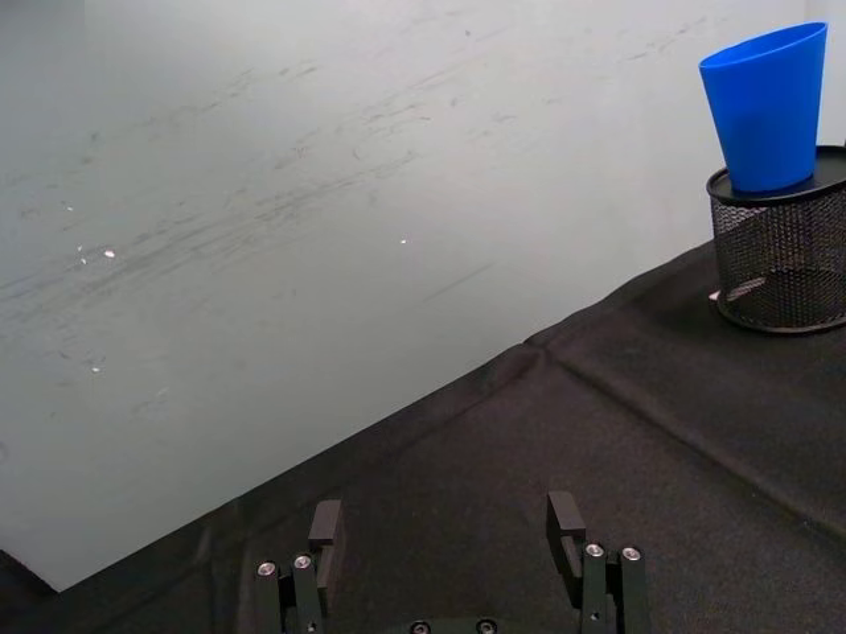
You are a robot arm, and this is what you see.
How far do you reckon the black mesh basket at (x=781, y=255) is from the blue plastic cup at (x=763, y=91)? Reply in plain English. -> They're about 98 mm apart.
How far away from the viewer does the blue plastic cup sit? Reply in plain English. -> That's 288 mm.
